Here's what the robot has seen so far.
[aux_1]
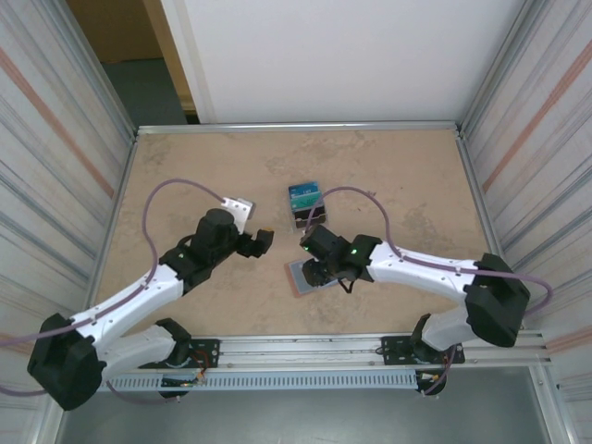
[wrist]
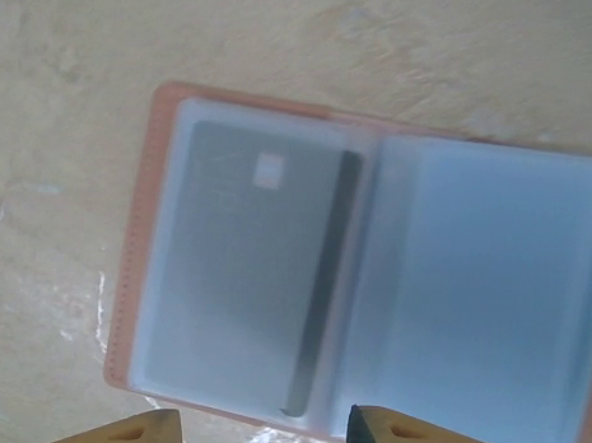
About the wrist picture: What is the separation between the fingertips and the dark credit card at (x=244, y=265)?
The dark credit card at (x=244, y=265) is 7 centimetres away.

